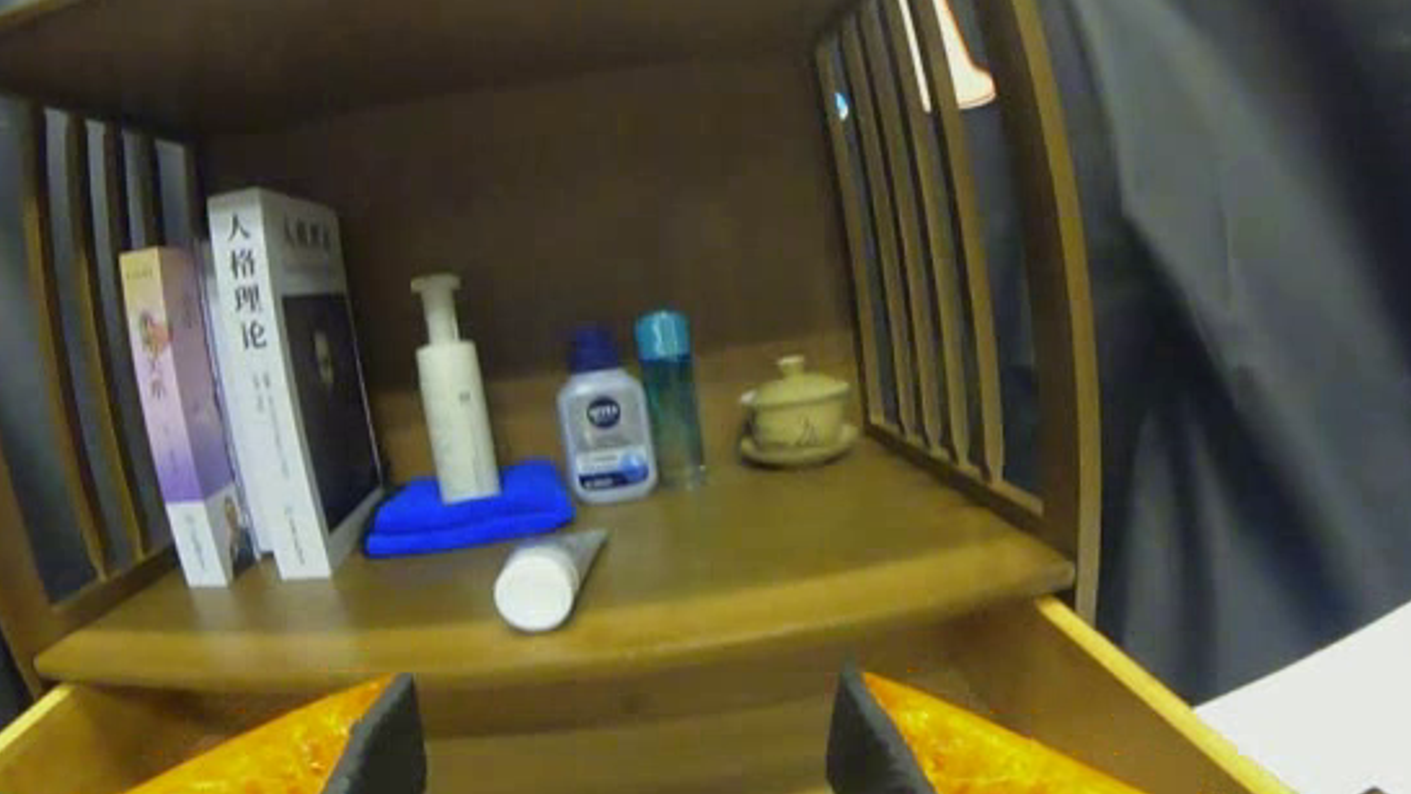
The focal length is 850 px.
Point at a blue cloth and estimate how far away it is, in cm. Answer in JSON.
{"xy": [427, 523], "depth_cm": 51.6}
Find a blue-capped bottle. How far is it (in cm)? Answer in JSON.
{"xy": [670, 368], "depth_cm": 58.0}
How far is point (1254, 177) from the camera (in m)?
0.884
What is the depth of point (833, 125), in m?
0.638
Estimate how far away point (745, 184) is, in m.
0.671
